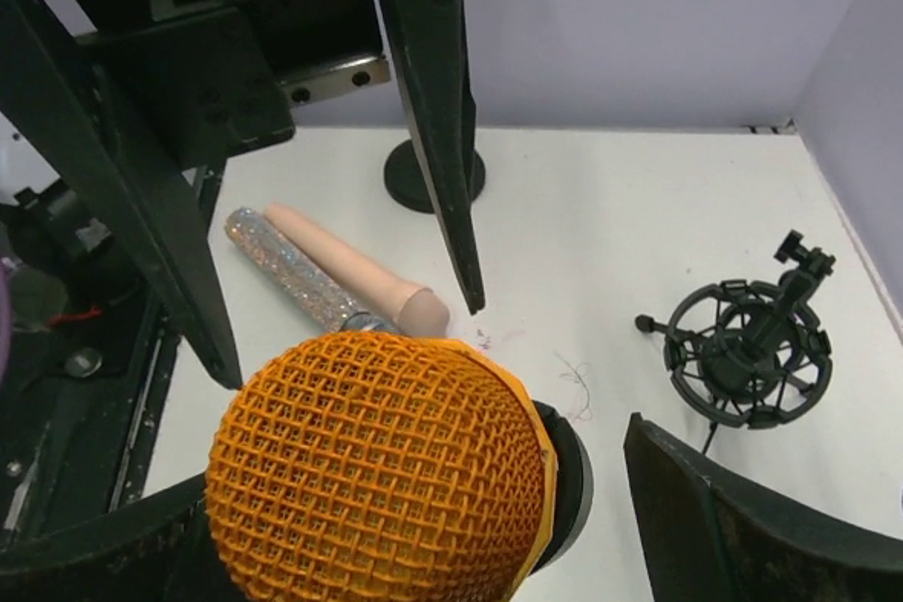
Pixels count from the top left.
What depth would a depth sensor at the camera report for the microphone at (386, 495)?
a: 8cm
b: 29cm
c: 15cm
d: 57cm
a
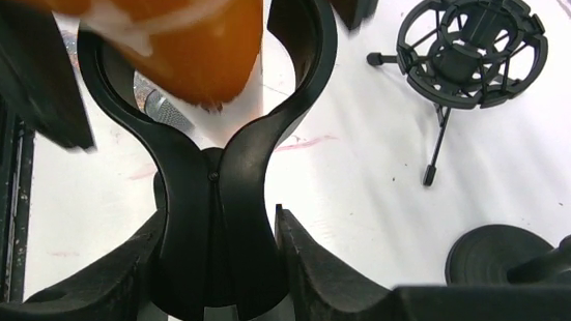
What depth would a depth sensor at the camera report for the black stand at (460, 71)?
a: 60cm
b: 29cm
b
